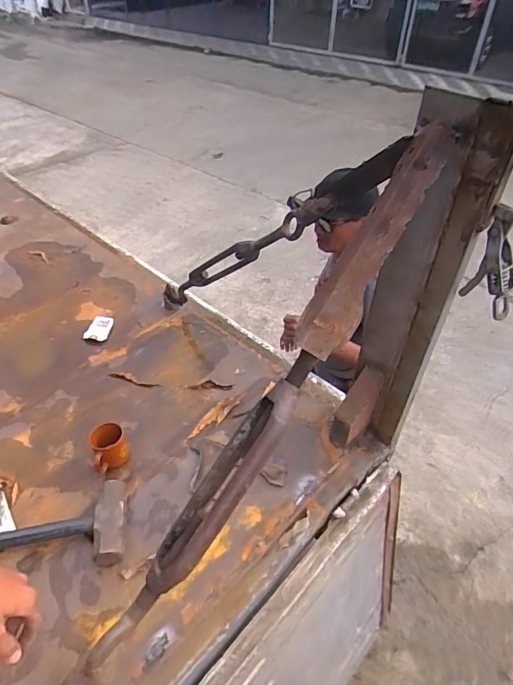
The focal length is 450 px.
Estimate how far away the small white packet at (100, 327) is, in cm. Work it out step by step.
Edges: (103, 316), (93, 341)
True span ≈ 8.6 cm
Apparent span = √((103 - 93)² + (341 - 316)²) = 27 px
Depth = focal length × true span / apparent span = 450 × 8.6 / 27 = 143.3 cm
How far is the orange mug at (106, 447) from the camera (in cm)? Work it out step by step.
Edges: (101, 424), (116, 469)
True span ≈ 11.2 cm
Apparent span = √((116 - 101)² + (469 - 424)²) = 47 px
Depth = focal length × true span / apparent span = 450 × 11.2 / 47 = 107.2 cm
